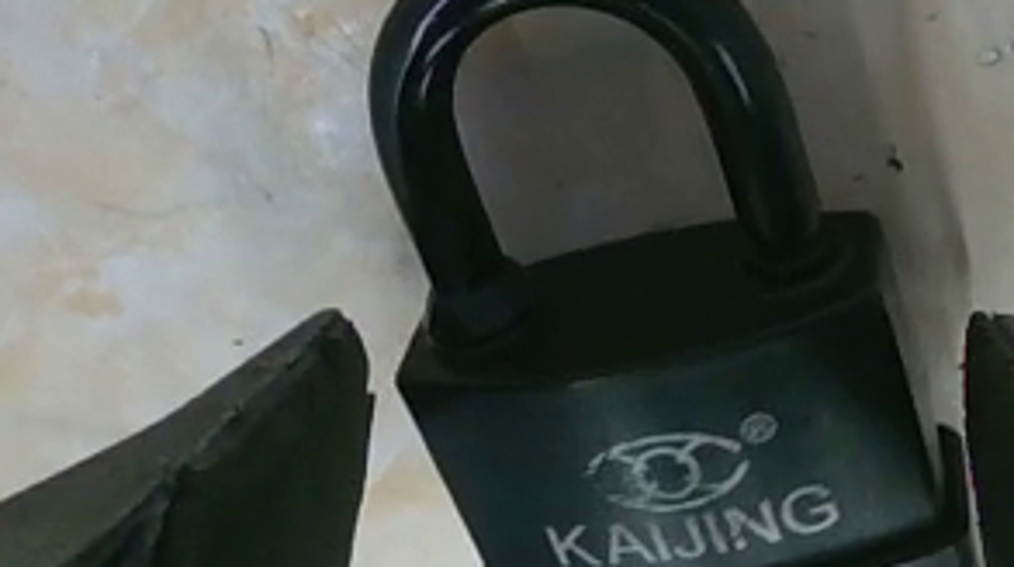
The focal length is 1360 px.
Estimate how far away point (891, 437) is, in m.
0.129
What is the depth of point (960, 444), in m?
0.153
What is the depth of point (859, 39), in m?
0.138
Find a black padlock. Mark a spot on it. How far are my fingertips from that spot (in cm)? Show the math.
Where the fingertips would meet: at (670, 352), depth ≈ 14.9 cm
Black padlock: at (700, 485), depth ≈ 13.0 cm
Forward = object depth − fingertip depth = 13.0 − 14.9 = -1.9 cm
Right of the fingertips ≈ 0.3 cm
Down from the fingertips ≈ 1.0 cm
Total distance = √(forward² + right² + down²) = √((-1.9)² + 0.3² + 1.0²) = 2.2 cm
